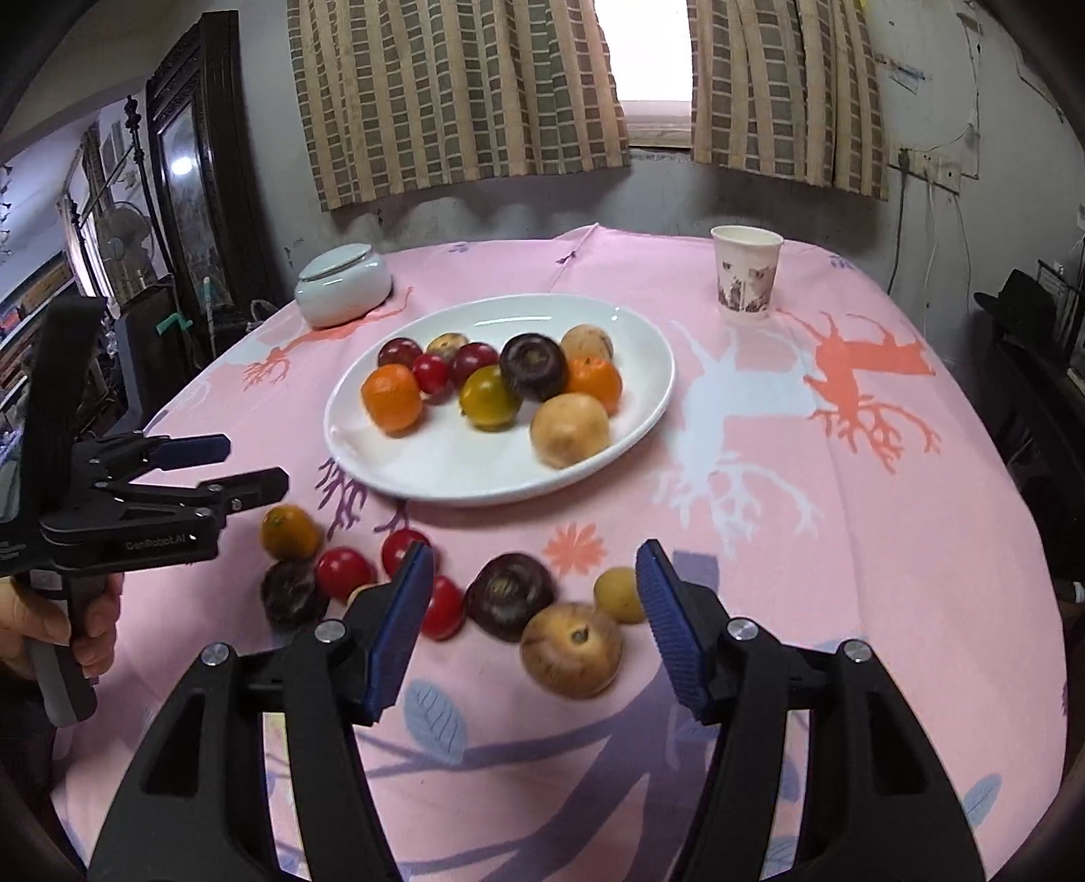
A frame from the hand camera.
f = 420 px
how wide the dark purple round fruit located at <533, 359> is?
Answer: Looks like 3.9 centimeters.
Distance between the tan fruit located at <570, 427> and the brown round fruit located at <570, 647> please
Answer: Around 11.6 centimeters, point to point.
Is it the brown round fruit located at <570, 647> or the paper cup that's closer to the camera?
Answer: The brown round fruit.
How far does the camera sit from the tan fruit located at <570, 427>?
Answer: It's about 22.1 centimeters away.
